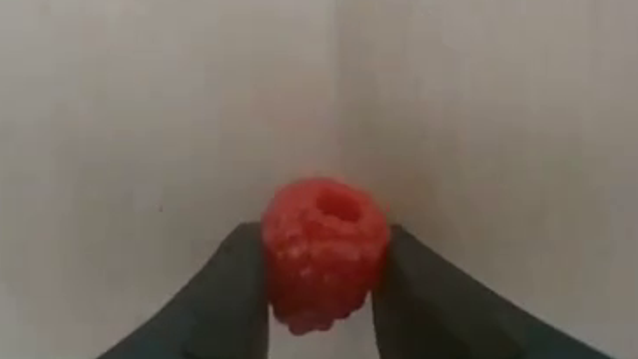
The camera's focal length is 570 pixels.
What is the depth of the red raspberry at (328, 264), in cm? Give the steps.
Real span ≈ 2.4 cm
Endpoints: (319, 178), (335, 321)
Apparent span = sqrt((335 - 319)^2 + (321 - 178)^2) = 144 px
Distance from the camera = focal length * real span / apparent span = 570 * 2.4 / 144 = 9.5 cm
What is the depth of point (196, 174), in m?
0.112
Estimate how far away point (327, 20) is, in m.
0.107
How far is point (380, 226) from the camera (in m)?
0.093
